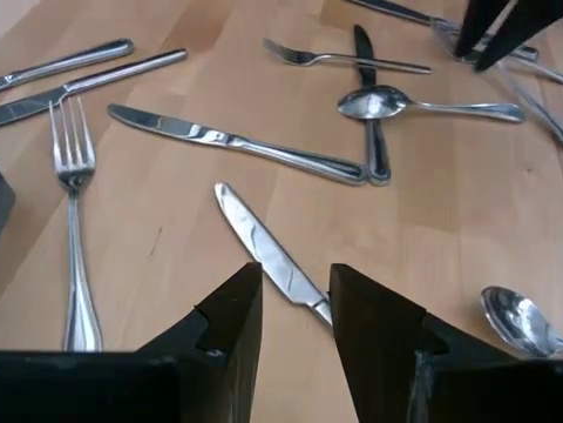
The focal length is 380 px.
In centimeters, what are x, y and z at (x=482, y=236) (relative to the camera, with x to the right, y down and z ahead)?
(14.8, 1.9, 29.3)

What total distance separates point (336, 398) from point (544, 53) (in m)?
0.449

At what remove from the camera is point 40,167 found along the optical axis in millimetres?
264

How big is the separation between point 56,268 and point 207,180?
117mm

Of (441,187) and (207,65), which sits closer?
(441,187)

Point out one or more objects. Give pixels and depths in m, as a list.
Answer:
- knife [269, 252]: 0.255 m
- fork [76, 223]: 0.244 m

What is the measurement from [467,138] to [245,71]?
0.209 metres

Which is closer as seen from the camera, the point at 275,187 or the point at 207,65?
the point at 275,187

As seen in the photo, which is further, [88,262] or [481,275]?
[481,275]

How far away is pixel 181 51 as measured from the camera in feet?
1.162

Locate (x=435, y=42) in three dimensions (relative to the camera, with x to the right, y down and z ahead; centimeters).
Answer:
(16.6, -18.3, 42.7)

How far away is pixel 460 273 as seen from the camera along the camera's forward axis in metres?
0.272

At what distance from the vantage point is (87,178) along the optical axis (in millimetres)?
265

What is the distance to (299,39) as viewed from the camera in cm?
39.6

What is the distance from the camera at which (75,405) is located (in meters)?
0.034

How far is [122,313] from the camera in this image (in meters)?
0.219

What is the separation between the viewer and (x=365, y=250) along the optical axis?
0.885ft

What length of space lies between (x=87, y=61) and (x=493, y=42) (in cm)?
33.6
